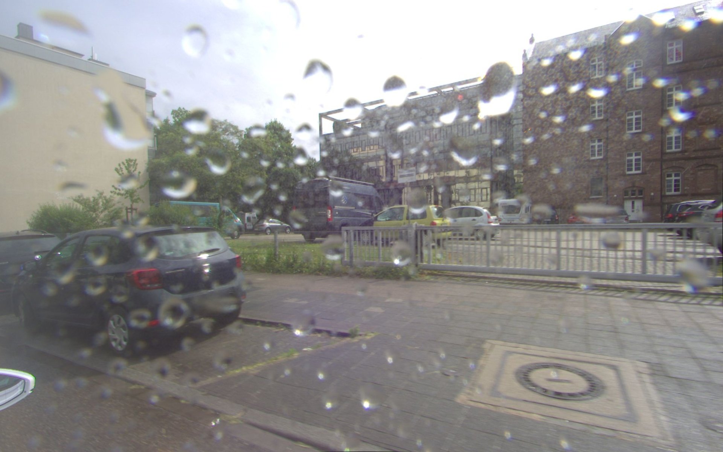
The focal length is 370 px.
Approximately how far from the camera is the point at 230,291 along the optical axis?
502 cm

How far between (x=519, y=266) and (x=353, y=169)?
151 feet

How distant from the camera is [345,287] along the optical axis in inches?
304

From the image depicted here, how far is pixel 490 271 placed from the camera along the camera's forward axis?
7975 mm

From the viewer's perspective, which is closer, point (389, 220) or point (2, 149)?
point (389, 220)

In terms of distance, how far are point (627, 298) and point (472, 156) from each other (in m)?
40.2

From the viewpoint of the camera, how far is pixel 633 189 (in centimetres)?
3546

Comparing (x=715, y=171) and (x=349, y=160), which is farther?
(x=349, y=160)

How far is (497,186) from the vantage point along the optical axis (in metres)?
43.2

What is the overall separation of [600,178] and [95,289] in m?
43.3

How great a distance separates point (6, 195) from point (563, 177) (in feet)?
165

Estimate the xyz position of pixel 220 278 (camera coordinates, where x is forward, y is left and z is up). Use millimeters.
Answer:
(4957, 1898, -588)

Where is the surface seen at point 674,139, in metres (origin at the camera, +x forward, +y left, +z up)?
(34.16, -28.90, 8.33)

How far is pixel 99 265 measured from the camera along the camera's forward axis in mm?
4603

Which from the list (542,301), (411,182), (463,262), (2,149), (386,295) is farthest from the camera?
(2,149)

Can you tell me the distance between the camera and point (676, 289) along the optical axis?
6499 mm

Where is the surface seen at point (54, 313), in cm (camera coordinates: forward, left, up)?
(509, 423, -107)

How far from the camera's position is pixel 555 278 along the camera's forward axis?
7.53 m

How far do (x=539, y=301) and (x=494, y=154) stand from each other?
1584 inches

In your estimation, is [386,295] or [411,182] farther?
[411,182]

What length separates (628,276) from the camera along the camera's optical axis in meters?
6.67

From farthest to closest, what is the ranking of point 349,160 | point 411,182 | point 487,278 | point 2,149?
1. point 349,160
2. point 2,149
3. point 411,182
4. point 487,278

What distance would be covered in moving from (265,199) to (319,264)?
4243 centimetres
